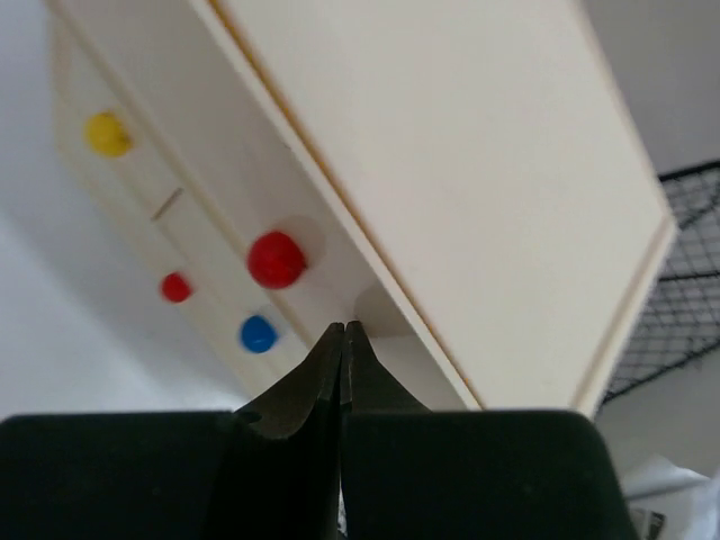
Q1. From the camera's viewpoint, is the surface at (462, 55) closer in than the surface at (206, 50)?
A1. no

Q2. How far is the surface at (388, 407) from where the picture was taken? Reply in plain English.
A2. 78 millimeters, roughly.

Q3. i need the depth for the surface at (393, 311)
Reply in plain English.
A3. 127 millimeters, roughly.

Q4. What's the distance from my viewpoint to the surface at (345, 261)? Reply in plain English.
A4. That's 128 millimeters.

